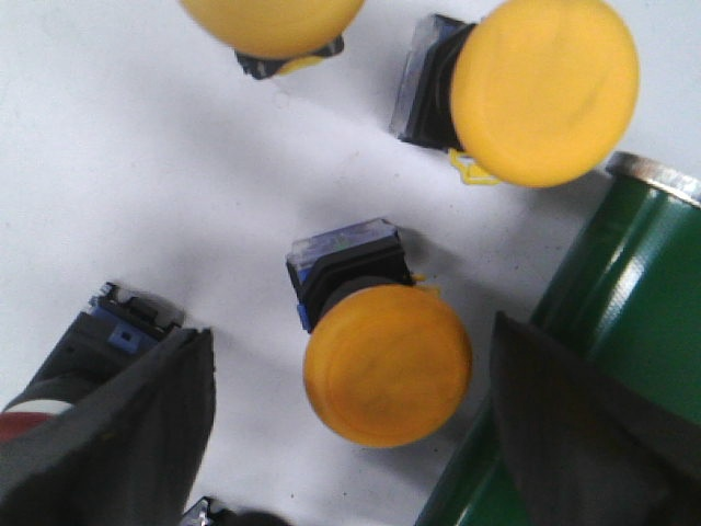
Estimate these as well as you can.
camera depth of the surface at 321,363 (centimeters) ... 11.8
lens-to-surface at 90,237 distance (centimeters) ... 17.7
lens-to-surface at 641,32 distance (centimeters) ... 18.3
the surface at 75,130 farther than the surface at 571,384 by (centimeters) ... 7.9
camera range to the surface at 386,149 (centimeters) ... 18.2
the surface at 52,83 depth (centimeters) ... 16.4
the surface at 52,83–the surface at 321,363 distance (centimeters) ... 12.1
